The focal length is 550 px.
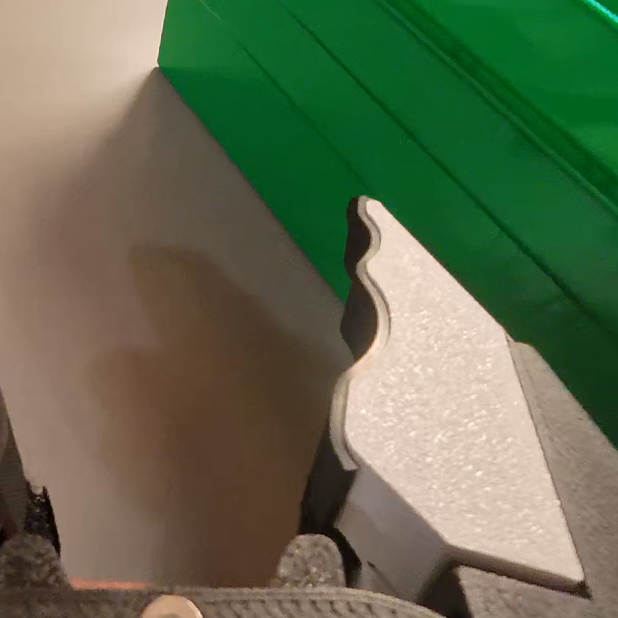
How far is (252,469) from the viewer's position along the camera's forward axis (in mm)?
182

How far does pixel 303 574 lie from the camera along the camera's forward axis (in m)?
0.06

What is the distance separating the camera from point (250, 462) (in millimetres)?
183

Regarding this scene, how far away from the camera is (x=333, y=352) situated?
0.22m

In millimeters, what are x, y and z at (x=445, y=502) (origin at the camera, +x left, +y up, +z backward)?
(-14, -22, -73)

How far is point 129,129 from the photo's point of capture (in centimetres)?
23.3

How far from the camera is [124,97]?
0.24 metres

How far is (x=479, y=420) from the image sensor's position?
85 mm

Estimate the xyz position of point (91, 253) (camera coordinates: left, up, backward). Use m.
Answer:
(0.081, 0.021, -0.193)

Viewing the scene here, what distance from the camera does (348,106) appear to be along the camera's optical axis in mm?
192

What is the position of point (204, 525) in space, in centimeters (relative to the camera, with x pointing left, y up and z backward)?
(3.2, -6.3, -16.6)

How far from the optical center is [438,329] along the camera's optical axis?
0.10 metres
